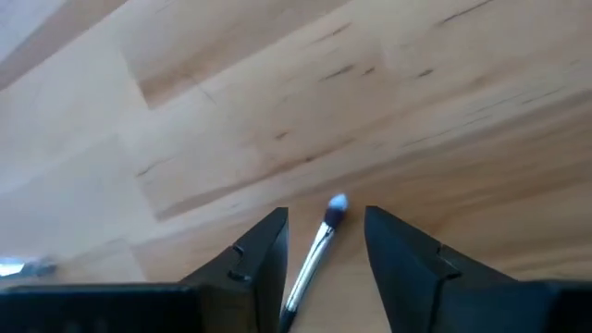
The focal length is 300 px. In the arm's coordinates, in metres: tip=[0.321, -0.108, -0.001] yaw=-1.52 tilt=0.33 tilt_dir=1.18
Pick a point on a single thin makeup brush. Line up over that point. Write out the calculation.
Single thin makeup brush: pixel (318, 242)
Where the gripper would land: (335, 208)
Error right in the picture ~ -0.006 m
Error up in the picture ~ -0.016 m
Picture right, in the arm's axes = (cos(yaw), sin(yaw)) = (cos(-1.52), sin(-1.52)) = (0.051, -0.999)
Picture up, in the arm's axes = (-sin(yaw), cos(yaw)) = (0.999, 0.051)
Move = error right * picture right + error up * picture up = -0.006 * (0.051, -0.999) + (-0.016) * (0.999, 0.051) = (-0.016, 0.005) m
Goal = tip + move = (0.321, -0.108) + (-0.016, 0.005) = (0.305, -0.103) m
Distance to move = sqrt((-0.016)**2 + 0.005**2) = 0.017 m
Lined up before moving (within 0.02 m)? 0.017 < 0.02, so yes
